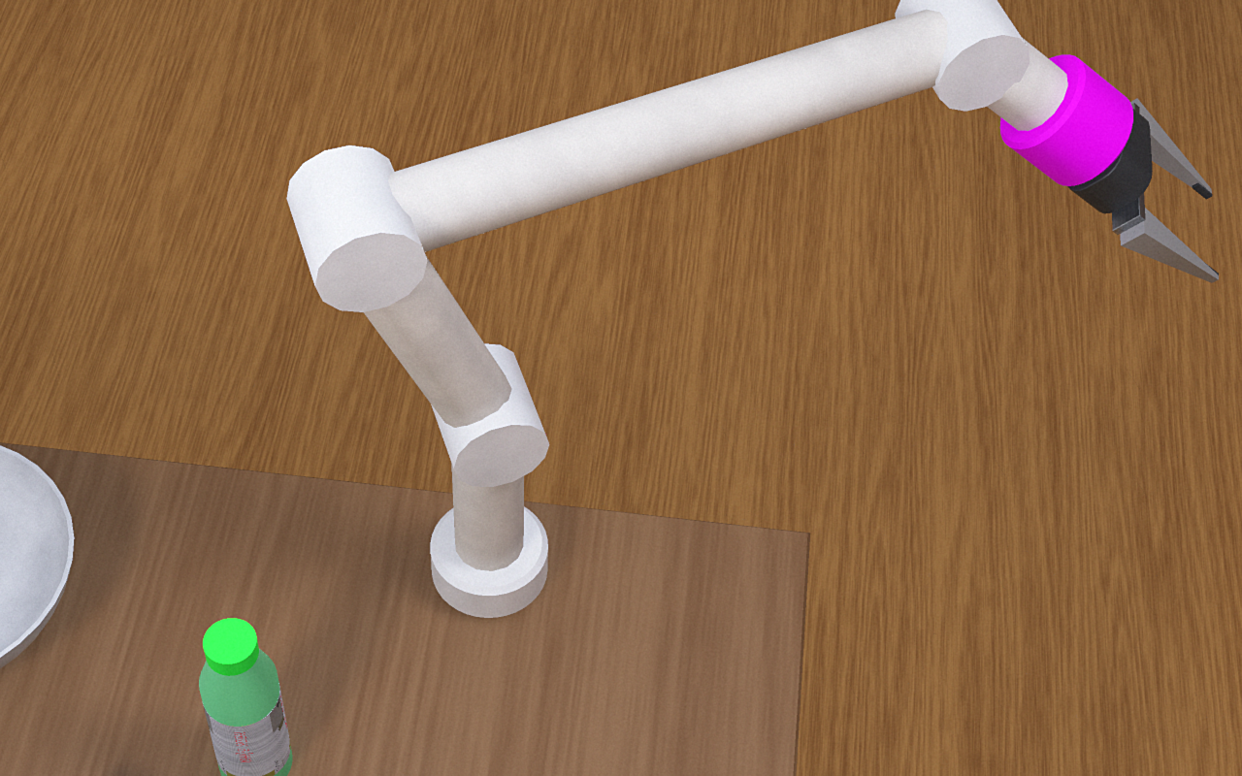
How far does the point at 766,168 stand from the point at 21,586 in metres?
1.56

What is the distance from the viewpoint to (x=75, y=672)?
1.28m

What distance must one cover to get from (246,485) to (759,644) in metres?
0.36

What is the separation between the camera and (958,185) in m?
2.69

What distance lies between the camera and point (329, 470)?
7.737ft

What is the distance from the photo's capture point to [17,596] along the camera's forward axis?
1.31 metres

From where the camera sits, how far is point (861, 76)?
1145mm

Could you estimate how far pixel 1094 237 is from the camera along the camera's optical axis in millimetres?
2638

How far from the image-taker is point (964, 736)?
2.18 metres

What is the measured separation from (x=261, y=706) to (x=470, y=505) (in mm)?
180

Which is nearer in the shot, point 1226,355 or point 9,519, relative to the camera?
point 9,519

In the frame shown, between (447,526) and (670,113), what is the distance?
0.36 meters

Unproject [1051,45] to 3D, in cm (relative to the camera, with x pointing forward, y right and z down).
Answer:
(286.4, 61.1, -48.7)

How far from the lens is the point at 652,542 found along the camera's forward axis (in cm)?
136.0

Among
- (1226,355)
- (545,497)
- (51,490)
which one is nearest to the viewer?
(51,490)

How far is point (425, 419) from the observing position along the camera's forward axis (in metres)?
2.41

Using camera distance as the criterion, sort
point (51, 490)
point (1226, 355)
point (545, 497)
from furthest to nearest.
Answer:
point (1226, 355)
point (545, 497)
point (51, 490)

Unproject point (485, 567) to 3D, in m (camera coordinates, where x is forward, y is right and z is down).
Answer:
(1.297, -0.087, 0.116)

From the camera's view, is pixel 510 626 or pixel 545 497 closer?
pixel 510 626

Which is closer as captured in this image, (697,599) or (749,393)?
(697,599)

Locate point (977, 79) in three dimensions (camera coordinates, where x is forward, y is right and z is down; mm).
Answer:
(1183, 209, -181)

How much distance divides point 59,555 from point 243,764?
197 mm

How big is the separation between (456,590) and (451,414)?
17.7 centimetres
